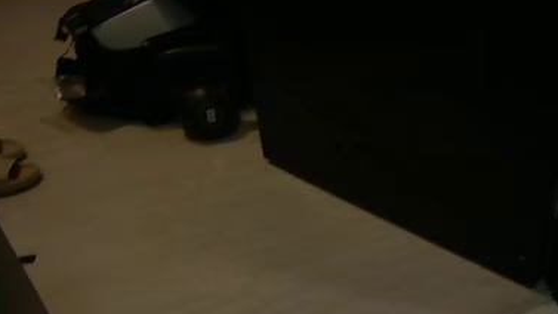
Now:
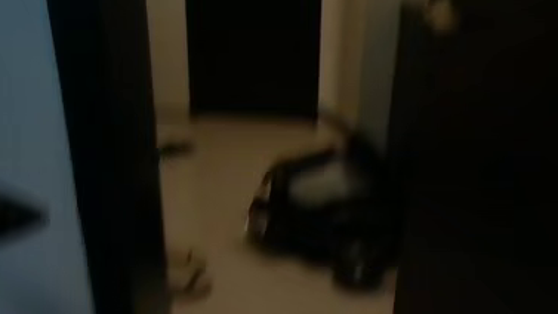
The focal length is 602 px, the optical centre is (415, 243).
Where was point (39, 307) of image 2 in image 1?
out of view
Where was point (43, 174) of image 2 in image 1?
out of view
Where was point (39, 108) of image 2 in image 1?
out of view
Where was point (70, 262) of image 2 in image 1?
out of view
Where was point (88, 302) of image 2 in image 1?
out of view
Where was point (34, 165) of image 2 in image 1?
out of view
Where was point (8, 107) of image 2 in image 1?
out of view
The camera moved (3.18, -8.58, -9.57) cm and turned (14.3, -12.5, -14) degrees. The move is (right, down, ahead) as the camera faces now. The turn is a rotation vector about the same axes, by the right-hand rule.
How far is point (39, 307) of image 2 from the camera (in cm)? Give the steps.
In image 1: out of view, so can't triangulate
Depth by eye ≈ 49.5 cm
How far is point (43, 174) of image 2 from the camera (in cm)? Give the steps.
In image 1: out of view, so can't triangulate
Depth by eye ≈ 45.6 cm
